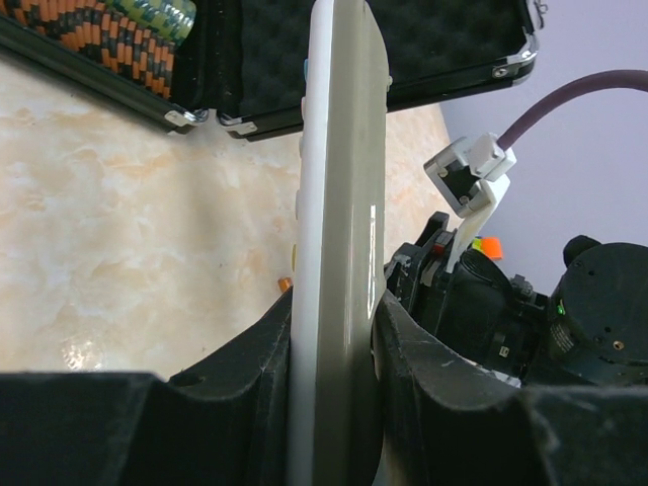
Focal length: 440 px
Please tell me the depth of the point at (67, 53) as seen from the camera.
A) 36.4 cm B) 15.2 cm C) 56.2 cm D) 23.5 cm
=> D) 23.5 cm
Does the point at (505, 245) lie beyond 200 cm of the camera?
A) No B) Yes
=> A) No
Depth estimate for the point at (360, 267), please.
A) 10.2 cm B) 40.5 cm C) 80.9 cm D) 20.3 cm
=> A) 10.2 cm
